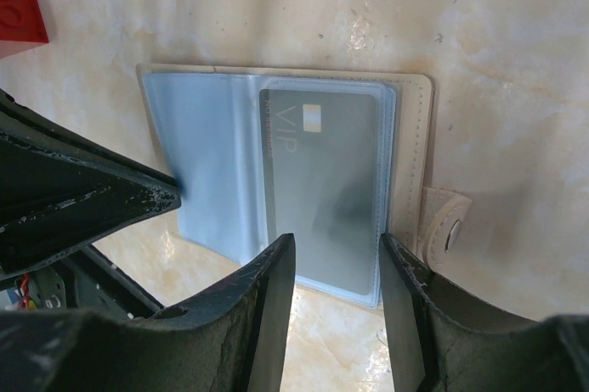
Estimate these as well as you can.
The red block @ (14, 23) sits 26 centimetres from the gripper's fingertips.
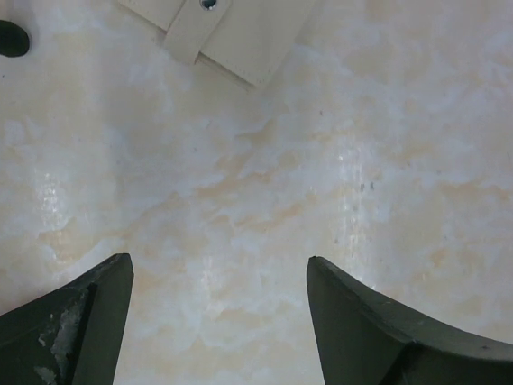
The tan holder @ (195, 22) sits 15 centimetres from the gripper's fingertips.
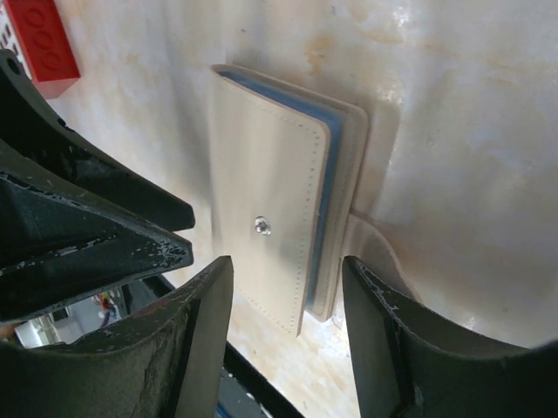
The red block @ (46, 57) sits 28 centimetres from the gripper's fingertips.
